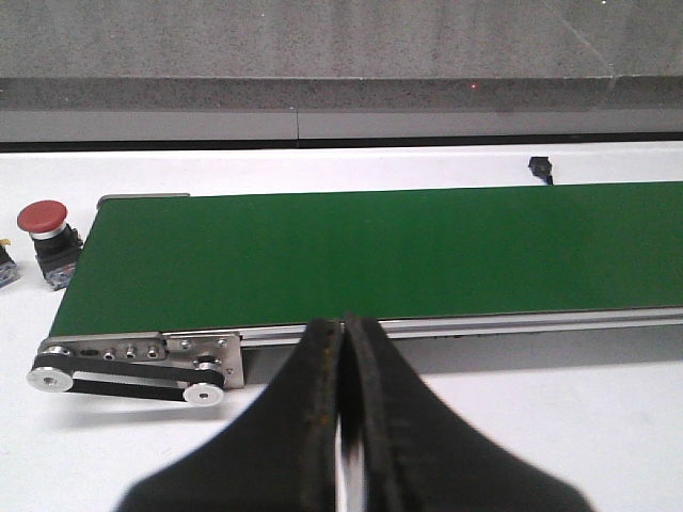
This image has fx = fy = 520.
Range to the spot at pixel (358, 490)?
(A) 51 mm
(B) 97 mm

(B) 97 mm

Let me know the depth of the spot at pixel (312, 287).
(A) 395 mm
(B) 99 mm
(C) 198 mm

(A) 395 mm

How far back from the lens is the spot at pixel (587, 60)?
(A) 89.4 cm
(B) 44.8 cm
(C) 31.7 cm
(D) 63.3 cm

(D) 63.3 cm

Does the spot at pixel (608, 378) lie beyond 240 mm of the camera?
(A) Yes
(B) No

(A) Yes

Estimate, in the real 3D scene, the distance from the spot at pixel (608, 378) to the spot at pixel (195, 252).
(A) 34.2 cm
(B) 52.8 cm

(A) 34.2 cm

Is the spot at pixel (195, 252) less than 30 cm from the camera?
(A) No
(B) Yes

(A) No

